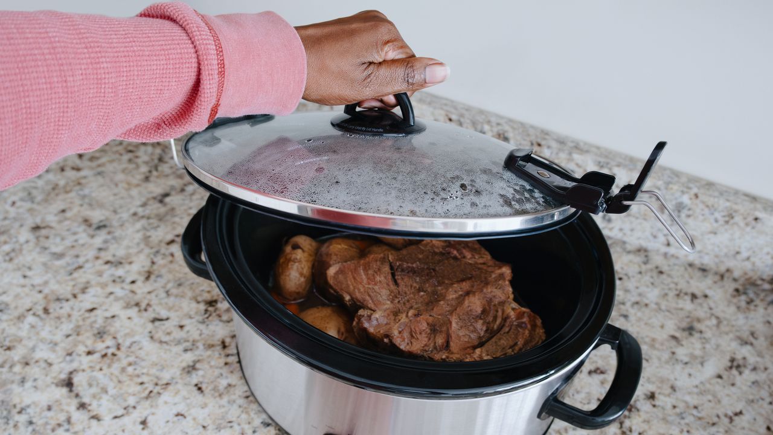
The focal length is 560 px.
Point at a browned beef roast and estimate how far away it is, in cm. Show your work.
Pixel: (436, 302)
Edges: (328, 280), (540, 324)
Span in the image = √((540 − 328)² + (324 − 280)²) = 217 px
Real span ≈ 20.1 cm
Depth = focal length × real span / span in the image = 560 × 20.1 / 217 = 51.9 cm
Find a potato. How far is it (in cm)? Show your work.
Pixel: (295, 267)
Edges: (287, 301), (303, 235)
Span in the image = √((303 − 287)² + (301 − 235)²) = 68 px
Real span ≈ 7.1 cm
Depth = focal length × real span / span in the image = 560 × 7.1 / 68 = 58.5 cm
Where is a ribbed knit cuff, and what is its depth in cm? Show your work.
Pixel: (259, 63)
Edges: (245, 14), (273, 113)
Span in the image = √((273 − 245)² + (113 − 14)²) = 103 px
Real span ≈ 8.1 cm
Depth = focal length × real span / span in the image = 560 × 8.1 / 103 = 44.0 cm
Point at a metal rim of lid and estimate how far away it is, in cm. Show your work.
Pixel: (386, 220)
Edges: (188, 170), (574, 214)
Span in the image = √((574 − 188)² + (214 − 170)²) = 388 px
Real span ≈ 27.6 cm
Depth = focal length × real span / span in the image = 560 × 27.6 / 388 = 39.8 cm
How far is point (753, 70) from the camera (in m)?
0.620
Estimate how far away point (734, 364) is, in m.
0.627
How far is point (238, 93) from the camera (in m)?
0.423
